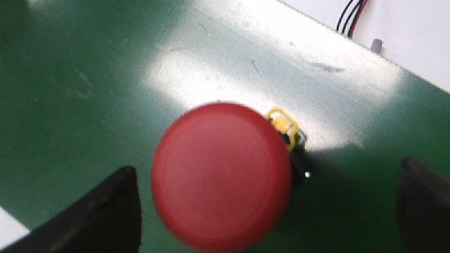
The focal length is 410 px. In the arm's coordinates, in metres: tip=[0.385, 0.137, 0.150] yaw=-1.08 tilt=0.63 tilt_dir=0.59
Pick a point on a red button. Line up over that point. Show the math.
Red button: pixel (221, 176)
Where the gripper would land: (276, 195)
Error right in the image: about -0.011 m
Error up in the image: about 0.005 m
Image right, in the arm's axes = (cos(yaw), sin(yaw)) = (cos(-1.08), sin(-1.08)) = (0.471, -0.882)
Image up, in the arm's axes = (-sin(yaw), cos(yaw)) = (0.882, 0.471)
Move = error right * image right + error up * image up = -0.011 * (0.471, -0.882) + 0.005 * (0.882, 0.471) = (-0.001, 0.012) m
Goal = tip + move = (0.385, 0.137) + (-0.001, 0.012) = (0.384, 0.149) m
Length of the move = sqrt((-0.001)^2 + 0.012^2) = 0.012 m
Lined up before moving (within 0.02 m)? 0.012 < 0.02, so yes
